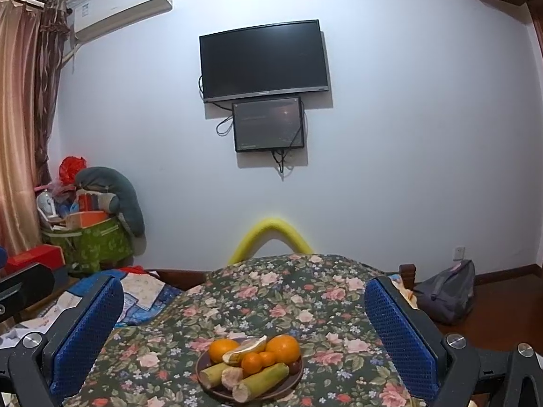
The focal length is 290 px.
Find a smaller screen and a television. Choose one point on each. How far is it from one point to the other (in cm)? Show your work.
Smaller screen: at (268, 124), depth: about 156.7 cm
Television: at (264, 59), depth: about 151.4 cm
Offset across the image: about 38.0 cm
Depth offset = 156.7 - 151.4 = 5.3 cm
Straight-line distance = sqrt(offset across the image^2 + depth offset^2) = sqrt(38.0^2 + 5.3^2) = 38.4 cm
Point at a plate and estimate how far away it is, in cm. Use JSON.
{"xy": [292, 385], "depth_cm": 40.2}
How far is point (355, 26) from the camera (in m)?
1.410
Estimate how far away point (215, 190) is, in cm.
179.2
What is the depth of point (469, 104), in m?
1.309
